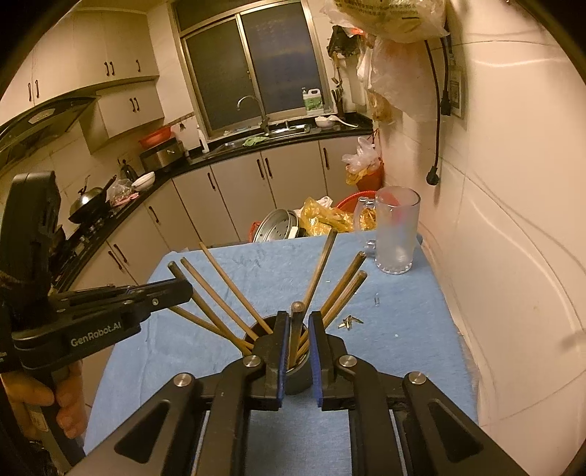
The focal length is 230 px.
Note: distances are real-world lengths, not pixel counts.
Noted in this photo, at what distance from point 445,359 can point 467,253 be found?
10.63 inches

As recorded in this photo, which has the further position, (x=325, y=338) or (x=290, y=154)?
(x=290, y=154)

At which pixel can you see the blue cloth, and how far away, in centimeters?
(396,352), 29.0 centimeters

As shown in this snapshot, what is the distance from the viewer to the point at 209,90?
1453 mm

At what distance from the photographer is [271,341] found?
9.4 cm

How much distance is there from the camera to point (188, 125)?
1.58 m

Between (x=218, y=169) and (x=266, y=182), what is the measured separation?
1.098 feet

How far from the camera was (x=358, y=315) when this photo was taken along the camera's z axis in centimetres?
35.4

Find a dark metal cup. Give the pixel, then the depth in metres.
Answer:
[299,377], 0.239 metres

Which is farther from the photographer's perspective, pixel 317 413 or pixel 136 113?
pixel 136 113

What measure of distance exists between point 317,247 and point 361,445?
1.530 ft

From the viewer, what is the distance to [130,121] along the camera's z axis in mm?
1106

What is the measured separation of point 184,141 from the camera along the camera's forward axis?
5.498ft

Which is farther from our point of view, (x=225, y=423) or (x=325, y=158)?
(x=325, y=158)

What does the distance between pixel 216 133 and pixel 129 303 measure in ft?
6.87

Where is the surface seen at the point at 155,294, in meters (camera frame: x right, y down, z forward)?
(-0.098, 0.025, 0.133)

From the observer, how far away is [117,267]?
912mm

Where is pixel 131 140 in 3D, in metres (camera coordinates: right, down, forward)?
(-1.445, -1.027, 1.371)

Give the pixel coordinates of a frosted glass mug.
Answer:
(396, 234)

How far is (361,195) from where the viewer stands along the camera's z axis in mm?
854
